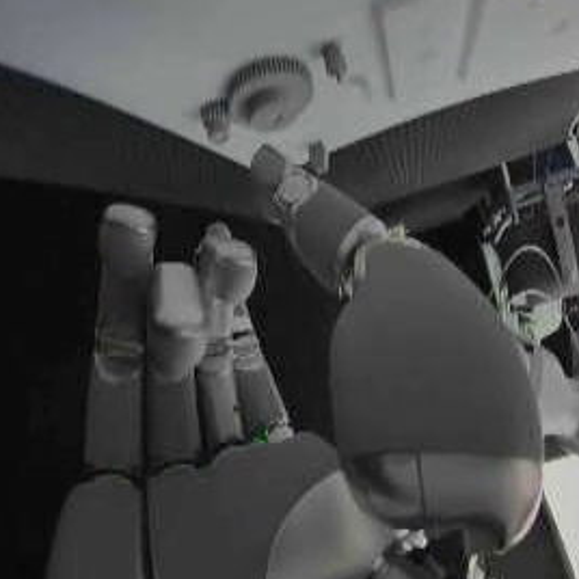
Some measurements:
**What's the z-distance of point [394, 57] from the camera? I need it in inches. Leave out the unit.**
6.5

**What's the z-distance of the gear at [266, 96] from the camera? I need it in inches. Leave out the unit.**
6.7

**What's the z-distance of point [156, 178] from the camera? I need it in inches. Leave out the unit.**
11.0

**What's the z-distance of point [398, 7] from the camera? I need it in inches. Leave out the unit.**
4.8

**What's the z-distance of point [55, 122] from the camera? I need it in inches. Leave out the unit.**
5.6

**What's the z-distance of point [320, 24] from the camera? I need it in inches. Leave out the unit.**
5.5

